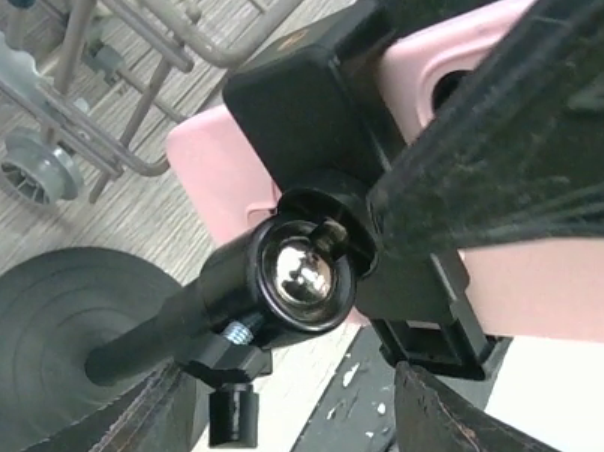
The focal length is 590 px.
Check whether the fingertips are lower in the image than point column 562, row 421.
no

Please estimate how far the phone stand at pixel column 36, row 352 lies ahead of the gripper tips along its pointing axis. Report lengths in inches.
2.3 in

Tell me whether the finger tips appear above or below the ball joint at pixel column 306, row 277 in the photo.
below

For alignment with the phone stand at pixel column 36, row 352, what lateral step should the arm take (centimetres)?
left: 10.9 cm

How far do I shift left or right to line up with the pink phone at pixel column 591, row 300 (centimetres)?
right: 5.7 cm

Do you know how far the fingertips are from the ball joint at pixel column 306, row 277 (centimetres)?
4.1 cm

